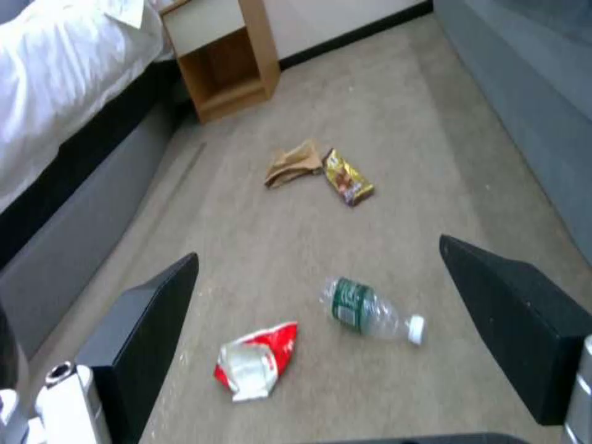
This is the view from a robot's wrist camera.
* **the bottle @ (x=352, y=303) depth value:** 0.509 metres
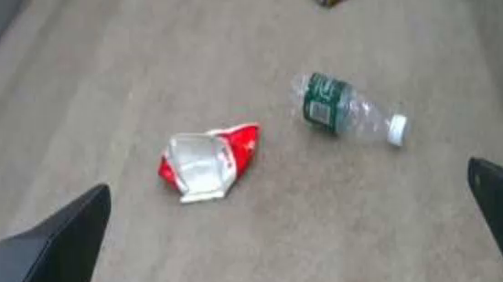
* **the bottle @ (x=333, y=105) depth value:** 0.658 metres
